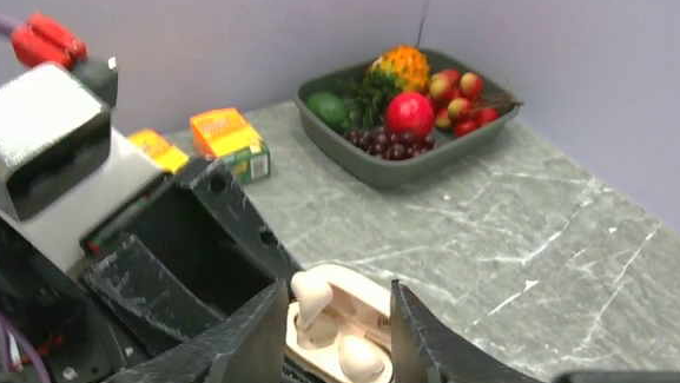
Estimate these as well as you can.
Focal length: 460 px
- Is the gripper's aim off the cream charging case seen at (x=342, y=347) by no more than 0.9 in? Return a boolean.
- False
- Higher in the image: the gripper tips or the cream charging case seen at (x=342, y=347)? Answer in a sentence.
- The gripper tips are higher in the image.
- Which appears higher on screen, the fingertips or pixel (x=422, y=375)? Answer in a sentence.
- The fingertips are higher in the shot.
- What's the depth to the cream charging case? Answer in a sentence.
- It's roughly 7.3 in from the lens.
